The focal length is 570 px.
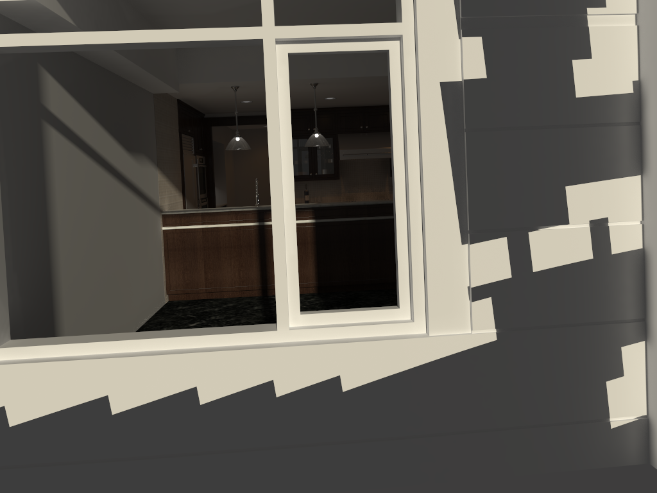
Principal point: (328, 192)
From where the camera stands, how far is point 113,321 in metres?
4.96

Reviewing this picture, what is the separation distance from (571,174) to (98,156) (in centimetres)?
369

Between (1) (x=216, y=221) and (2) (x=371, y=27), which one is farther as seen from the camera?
(1) (x=216, y=221)

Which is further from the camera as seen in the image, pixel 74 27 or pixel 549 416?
pixel 74 27

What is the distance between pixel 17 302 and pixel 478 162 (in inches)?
109

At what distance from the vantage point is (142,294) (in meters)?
5.83

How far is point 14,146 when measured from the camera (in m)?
3.40

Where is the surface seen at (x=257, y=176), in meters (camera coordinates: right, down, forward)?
(-1.70, -0.40, 13.62)

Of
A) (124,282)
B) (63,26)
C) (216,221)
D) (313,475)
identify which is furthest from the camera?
(216,221)

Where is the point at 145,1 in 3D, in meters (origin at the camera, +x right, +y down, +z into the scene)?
(-1.56, -1.63, 4.82)

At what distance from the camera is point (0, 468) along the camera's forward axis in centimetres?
288

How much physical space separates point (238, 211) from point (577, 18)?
4643mm

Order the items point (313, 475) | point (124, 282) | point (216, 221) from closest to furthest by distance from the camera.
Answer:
point (313, 475) → point (124, 282) → point (216, 221)

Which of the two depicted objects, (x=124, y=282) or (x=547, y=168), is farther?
(x=124, y=282)

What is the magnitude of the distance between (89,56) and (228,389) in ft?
9.82

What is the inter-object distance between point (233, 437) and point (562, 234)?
203 cm

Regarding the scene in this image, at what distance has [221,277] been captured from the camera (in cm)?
684

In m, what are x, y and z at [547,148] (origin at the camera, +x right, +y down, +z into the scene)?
(1.16, -0.24, 3.01)

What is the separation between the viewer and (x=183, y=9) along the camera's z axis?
16.8 ft

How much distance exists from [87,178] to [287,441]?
271cm

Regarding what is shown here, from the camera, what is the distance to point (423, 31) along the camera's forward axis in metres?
2.95

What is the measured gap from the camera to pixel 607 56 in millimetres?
3021

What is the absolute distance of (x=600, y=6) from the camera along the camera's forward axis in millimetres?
3008
